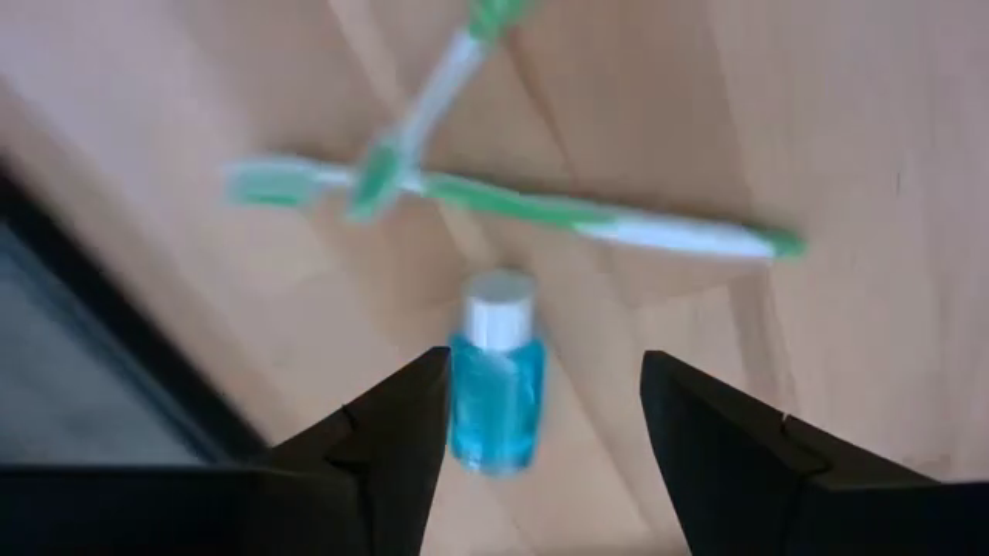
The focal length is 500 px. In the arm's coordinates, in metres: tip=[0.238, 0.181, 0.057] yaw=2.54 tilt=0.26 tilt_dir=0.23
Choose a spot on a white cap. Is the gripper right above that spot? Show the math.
White cap: pixel (499, 292)
Going straight down, the gripper lands at: (564, 243)
Offset right in the picture ≈ -0.019 m
Offset up in the picture ≈ -0.013 m
Picture right, in the arm's axes = (cos(yaw), sin(yaw)) = (cos(2.54), sin(2.54)) = (-0.824, 0.566)
Picture up, in the arm's axes = (-sin(yaw), cos(yaw)) = (-0.566, -0.824)
Move = offset right · picture right + offset up · picture up = -0.019 · (-0.824, 0.566) + (-0.013) · (-0.566, -0.824) = (0.023, 0.000) m
Goal = tip + move = (0.238, 0.181) + (0.023, 0.000) = (0.261, 0.181) m
Length of the move = √(0.023² + 0.000²) = 0.023 m
Lined up (within 0.02 m)? 0.023 ≥ 0.02, so no
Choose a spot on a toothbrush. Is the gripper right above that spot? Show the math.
Toothbrush: pixel (275, 179)
Going straight down, the gripper lands at: (564, 243)
Offset right in the picture ≈ -0.095 m
Offset up in the picture ≈ 0.018 m
Picture right, in the arm's axes = (cos(yaw), sin(yaw)) = (cos(2.54), sin(2.54)) = (-0.824, 0.566)
Picture up, in the arm's axes = (-sin(yaw), cos(yaw)) = (-0.566, -0.824)
Move = offset right · picture right + offset up · picture up = -0.095 · (-0.824, 0.566) + 0.018 · (-0.566, -0.824) = (0.068, -0.069) m
Goal = tip + move = (0.238, 0.181) + (0.068, -0.069) = (0.306, 0.112) m
Length of the move = √(0.068² + (-0.069)²) = 0.097 m
Lined up (within 0.02 m)? 0.097 ≥ 0.02, so no
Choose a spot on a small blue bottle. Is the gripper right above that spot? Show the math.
Small blue bottle: pixel (496, 346)
Going straight down, the gripper lands at: (564, 243)
Offset right in the picture ≈ -0.018 m
Offset up in the picture ≈ -0.025 m
Picture right, in the arm's axes = (cos(yaw), sin(yaw)) = (cos(2.54), sin(2.54)) = (-0.824, 0.566)
Picture up, in the arm's axes = (-sin(yaw), cos(yaw)) = (-0.566, -0.824)
Move = offset right · picture right + offset up · picture up = -0.018 · (-0.824, 0.566) + (-0.025) · (-0.566, -0.824) = (0.029, 0.010) m
Goal = tip + move = (0.238, 0.181) + (0.029, 0.010) = (0.267, 0.191) m
Length of the move = √(0.029² + 0.010²) = 0.031 m
Lined up (within 0.02 m)? 0.031 ≥ 0.02, so no
